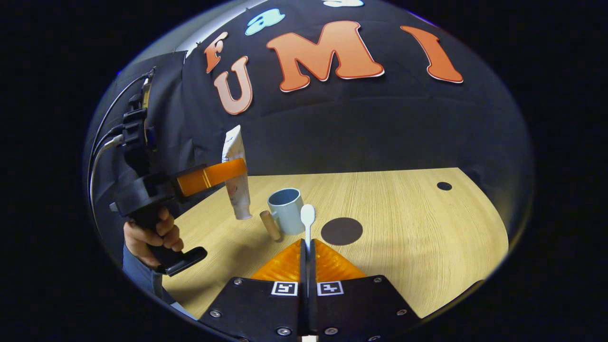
distance from camera to the surface at <219, 221> (metres)?
0.461 meters.
What distance is the surface at <388, 150> from the camera at (metres)?
0.480 meters.
For this image, determine the depth of the surface at <364, 166>. Report lengths in metres.
0.569 meters.
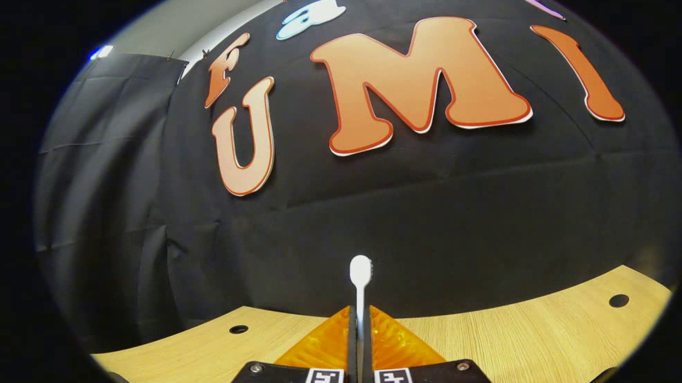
distance from camera to the surface at <218, 206> (metres)?
0.605 meters.
What distance is the surface at <447, 149> from the camera at (metres)?
0.322 meters.
For this image, determine the depth of the surface at <233, 286>. Report lengths in metres.
0.595 meters.
